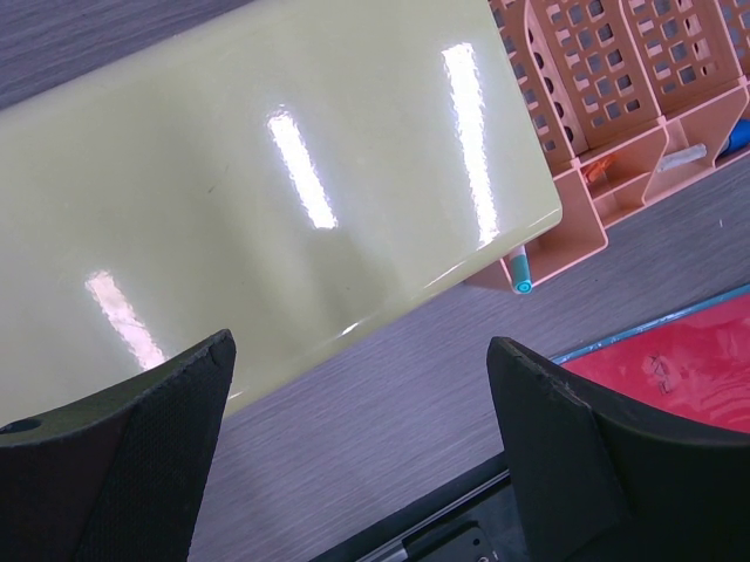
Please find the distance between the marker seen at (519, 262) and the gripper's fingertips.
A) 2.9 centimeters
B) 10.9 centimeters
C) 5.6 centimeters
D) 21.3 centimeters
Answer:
D) 21.3 centimeters
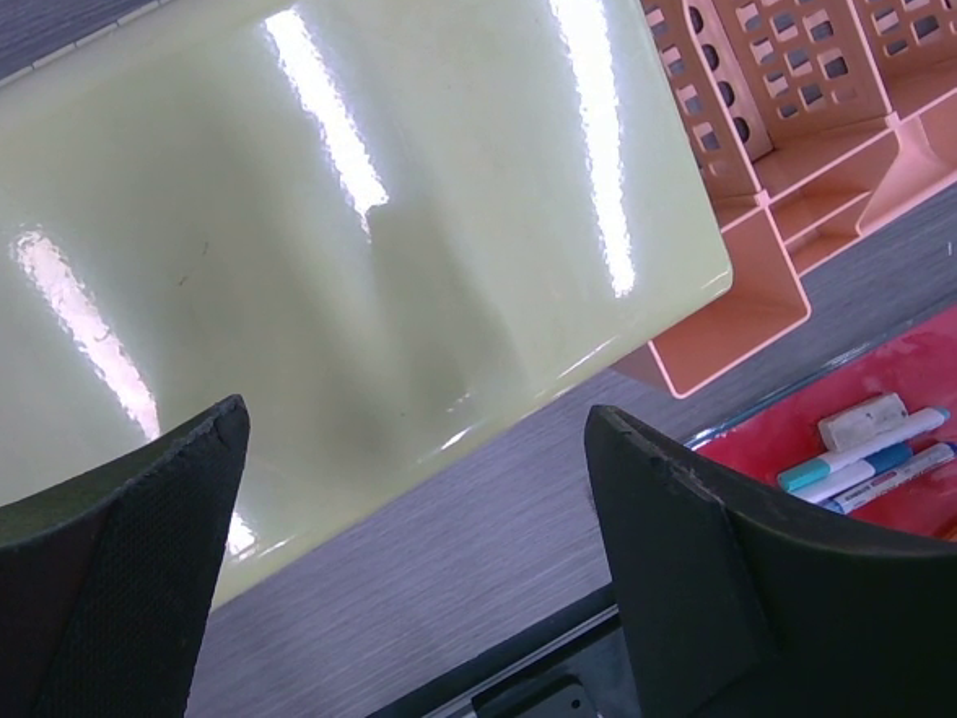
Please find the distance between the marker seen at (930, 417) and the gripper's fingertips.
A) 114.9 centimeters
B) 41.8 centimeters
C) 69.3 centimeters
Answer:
B) 41.8 centimeters
